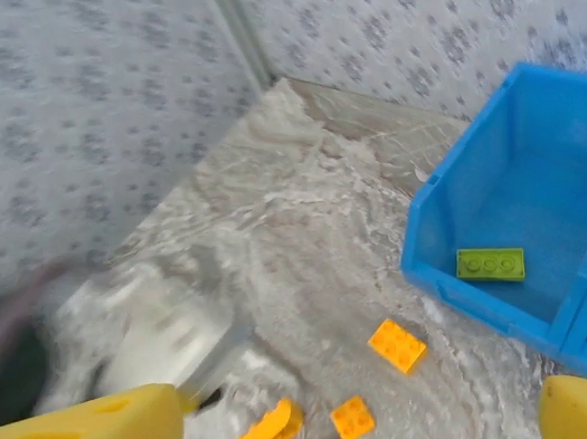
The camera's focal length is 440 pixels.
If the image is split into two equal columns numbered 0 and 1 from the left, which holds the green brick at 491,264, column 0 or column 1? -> Column 1.
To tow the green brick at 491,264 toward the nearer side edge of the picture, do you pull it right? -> Yes.
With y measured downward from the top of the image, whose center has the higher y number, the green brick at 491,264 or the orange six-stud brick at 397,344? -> The orange six-stud brick.
